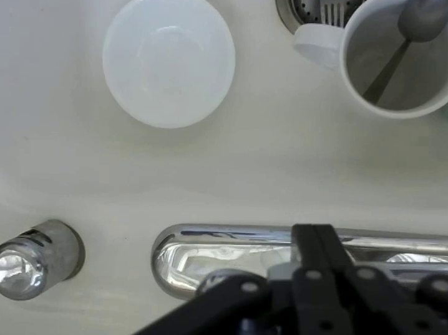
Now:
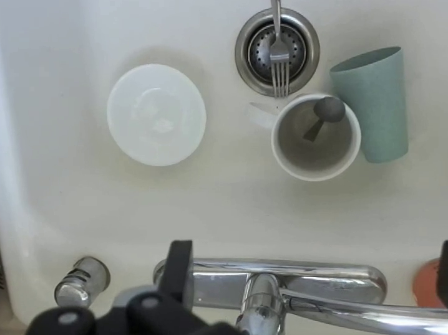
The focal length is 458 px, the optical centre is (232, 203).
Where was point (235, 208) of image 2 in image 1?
[268, 190]
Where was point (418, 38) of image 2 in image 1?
out of view
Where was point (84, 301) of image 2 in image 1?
[37, 277]
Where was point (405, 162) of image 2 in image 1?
out of view
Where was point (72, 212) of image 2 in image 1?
[39, 162]
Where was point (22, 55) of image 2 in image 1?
out of view
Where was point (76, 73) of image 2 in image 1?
out of view
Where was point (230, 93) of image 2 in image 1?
[266, 39]
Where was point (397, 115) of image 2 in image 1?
out of view
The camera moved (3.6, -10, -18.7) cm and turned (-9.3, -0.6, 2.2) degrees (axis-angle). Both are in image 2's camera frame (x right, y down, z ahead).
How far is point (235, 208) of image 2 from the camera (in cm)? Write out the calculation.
In image 1: (268, 190)
Lens distortion: small
With the camera's turn undone = (268, 190) rotated by (9.3, 0.6, -2.2) degrees = (272, 113)
Shift in y = 113 − 208 = -95 px
Pixels from centre = 113 − 203 = -90 px
Depth = (focal length × move down − pixels from centre × move ahead) ÷ shift = (458 × (-10) − (-90) × (-18.7)) ÷ (-95) = (-4580 − 1683) ÷ (-95) = -6263 ÷ (-95) = 65.9 cm
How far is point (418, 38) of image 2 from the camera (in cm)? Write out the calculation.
In image 1: out of view, so can't triangulate
Depth ≈ 58.7 cm
